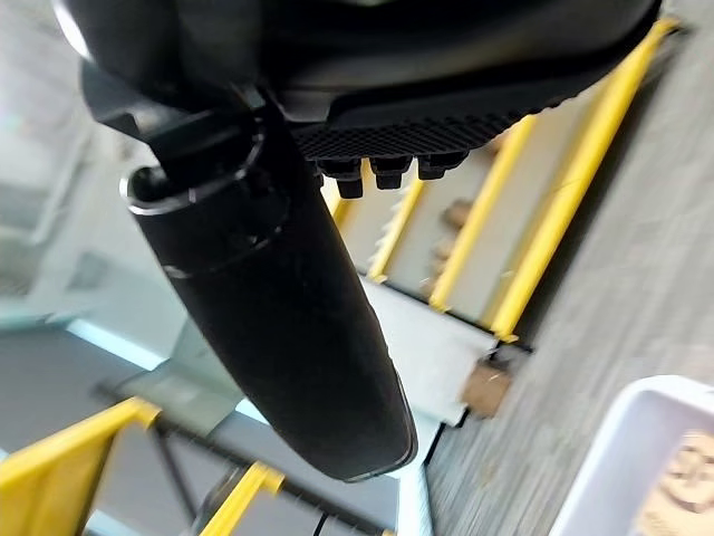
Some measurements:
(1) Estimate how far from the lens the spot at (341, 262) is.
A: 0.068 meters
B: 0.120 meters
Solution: A
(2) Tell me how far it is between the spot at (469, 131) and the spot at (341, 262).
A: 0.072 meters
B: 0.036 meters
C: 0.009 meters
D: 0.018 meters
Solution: B
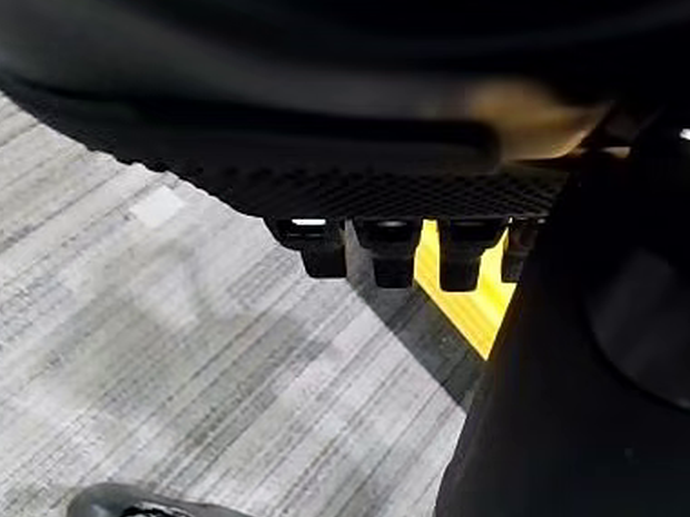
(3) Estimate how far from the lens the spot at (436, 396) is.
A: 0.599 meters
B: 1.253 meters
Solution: A
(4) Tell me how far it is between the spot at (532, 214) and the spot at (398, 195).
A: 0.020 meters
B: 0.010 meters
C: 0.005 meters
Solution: A
